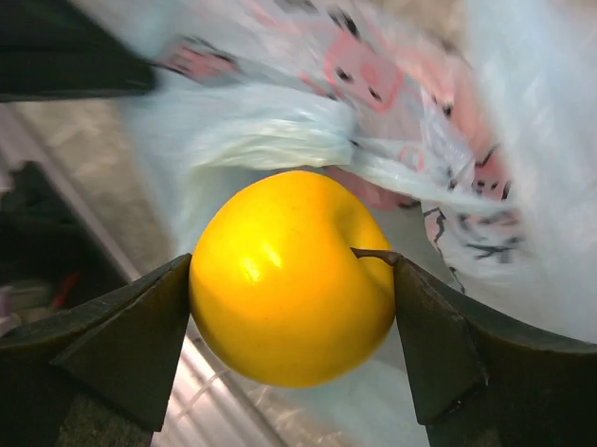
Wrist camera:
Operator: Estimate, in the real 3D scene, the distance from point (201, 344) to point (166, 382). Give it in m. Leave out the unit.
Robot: 0.216
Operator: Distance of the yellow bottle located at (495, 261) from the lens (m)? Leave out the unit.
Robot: not in view
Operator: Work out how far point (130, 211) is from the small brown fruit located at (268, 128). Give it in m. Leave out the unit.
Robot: not found
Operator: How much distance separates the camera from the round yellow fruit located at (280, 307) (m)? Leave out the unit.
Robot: 0.120
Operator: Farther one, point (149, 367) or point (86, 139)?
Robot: point (86, 139)
